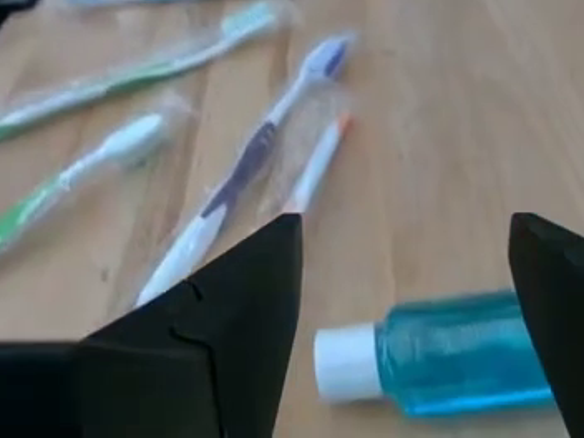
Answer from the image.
Which direction, left or right from the camera's perspective, does the white cap at pixel (345, 355) travel if someone pushes it directly toward the mouthwash bottle at pixel (442, 357)? -> right
If you numbered the white cap at pixel (345, 355) and the mouthwash bottle at pixel (442, 357) from right to left, which would get number 1: the white cap at pixel (345, 355) or the mouthwash bottle at pixel (442, 357)? -> the mouthwash bottle
